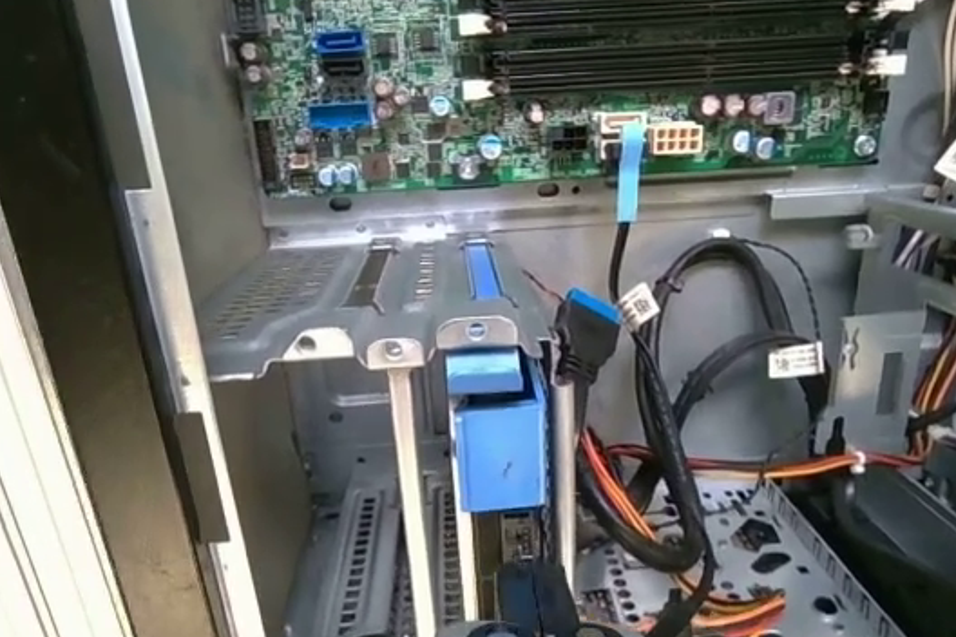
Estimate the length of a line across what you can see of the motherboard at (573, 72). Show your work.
Real span ≈ 24.2 cm
Edge pixels: (238, 72), (898, 72)
Apparent span = 898 − 238 = 660 px
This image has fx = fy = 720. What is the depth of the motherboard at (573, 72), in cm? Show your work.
Depth = focal length × real span / apparent span = 720 × 24.2 / 660 = 26.4 cm
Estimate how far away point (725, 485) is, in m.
0.35
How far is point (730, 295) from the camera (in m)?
0.32
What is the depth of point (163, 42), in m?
0.19
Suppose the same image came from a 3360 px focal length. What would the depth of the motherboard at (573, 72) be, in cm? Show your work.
Depth = focal length × real span / apparent span = 3360 × 24.2 / 660 = 123.2 cm
